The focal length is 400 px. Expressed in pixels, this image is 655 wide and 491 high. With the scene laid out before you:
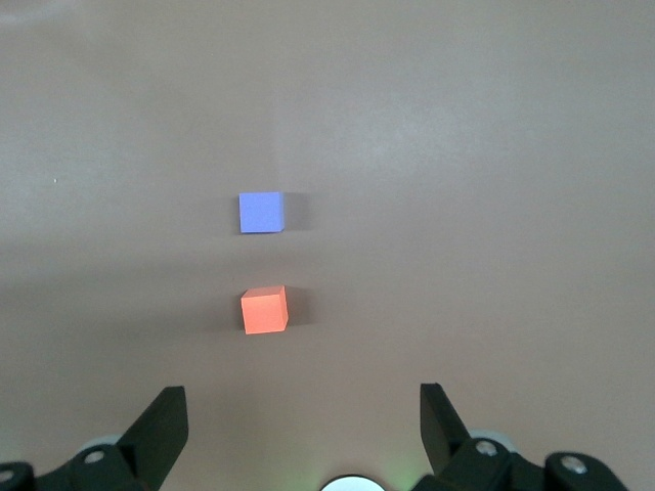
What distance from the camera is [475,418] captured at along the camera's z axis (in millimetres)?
718

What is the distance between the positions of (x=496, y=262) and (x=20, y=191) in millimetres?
808

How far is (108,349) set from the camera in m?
0.699

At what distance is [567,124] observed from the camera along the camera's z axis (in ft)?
2.078

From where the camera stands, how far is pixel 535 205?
0.655 metres

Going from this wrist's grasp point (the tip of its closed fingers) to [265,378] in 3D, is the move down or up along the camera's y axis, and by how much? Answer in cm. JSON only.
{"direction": "down", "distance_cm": 17.7}

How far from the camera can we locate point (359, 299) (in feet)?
2.242

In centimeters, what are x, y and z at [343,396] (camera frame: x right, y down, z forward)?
(2.4, 26.9, 71.2)

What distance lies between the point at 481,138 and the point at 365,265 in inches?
11.00

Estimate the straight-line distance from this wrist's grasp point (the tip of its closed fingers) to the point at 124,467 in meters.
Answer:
0.076

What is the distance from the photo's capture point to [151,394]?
0.713m

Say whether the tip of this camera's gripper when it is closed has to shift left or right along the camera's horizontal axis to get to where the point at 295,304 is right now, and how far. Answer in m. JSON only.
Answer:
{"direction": "left", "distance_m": 0.049}

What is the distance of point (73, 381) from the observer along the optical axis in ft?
2.327

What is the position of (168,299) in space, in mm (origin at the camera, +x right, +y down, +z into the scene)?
(-280, 90, 684)

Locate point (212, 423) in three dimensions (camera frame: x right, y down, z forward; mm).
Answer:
(-216, 325, 723)

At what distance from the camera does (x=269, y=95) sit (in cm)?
62.9

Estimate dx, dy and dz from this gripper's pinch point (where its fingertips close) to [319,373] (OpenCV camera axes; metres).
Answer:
(-0.007, 0.166, 0.542)

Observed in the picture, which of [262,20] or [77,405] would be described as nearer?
[262,20]

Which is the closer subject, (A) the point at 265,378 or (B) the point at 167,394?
(B) the point at 167,394

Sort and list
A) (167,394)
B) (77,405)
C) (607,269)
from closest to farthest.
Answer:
(167,394)
(607,269)
(77,405)

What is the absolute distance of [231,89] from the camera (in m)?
0.627

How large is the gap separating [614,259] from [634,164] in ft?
0.523

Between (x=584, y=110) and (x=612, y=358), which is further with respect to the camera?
(x=612, y=358)

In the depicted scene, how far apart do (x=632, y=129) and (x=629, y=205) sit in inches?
4.81

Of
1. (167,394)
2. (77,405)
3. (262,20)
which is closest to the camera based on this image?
(167,394)

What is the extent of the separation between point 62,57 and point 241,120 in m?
0.297

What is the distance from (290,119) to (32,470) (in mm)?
594
